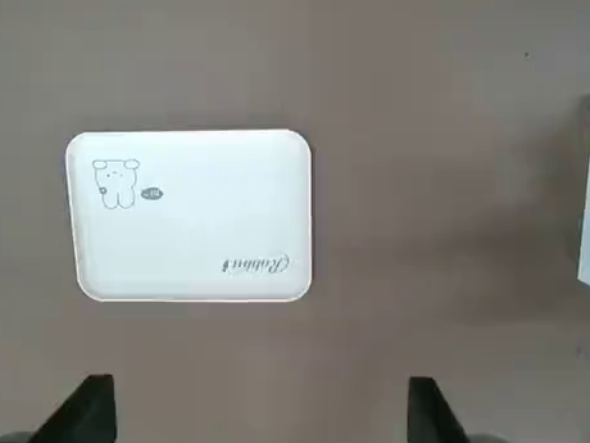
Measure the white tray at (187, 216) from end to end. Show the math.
Actual size ≈ 31.2 cm
Edge pixels: (71, 215), (311, 215)
Size in pixels = 311 − 71 = 240 px
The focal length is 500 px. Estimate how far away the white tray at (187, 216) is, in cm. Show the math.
Depth = focal length × actual size / size in pixels = 500 × 31.2 / 240 = 65.0 cm
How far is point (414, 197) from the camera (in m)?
0.63
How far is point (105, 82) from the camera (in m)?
0.61
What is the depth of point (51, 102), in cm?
61.9
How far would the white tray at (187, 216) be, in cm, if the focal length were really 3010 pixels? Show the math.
Depth = focal length × actual size / size in pixels = 3010 × 31.2 / 240 = 391.3 cm
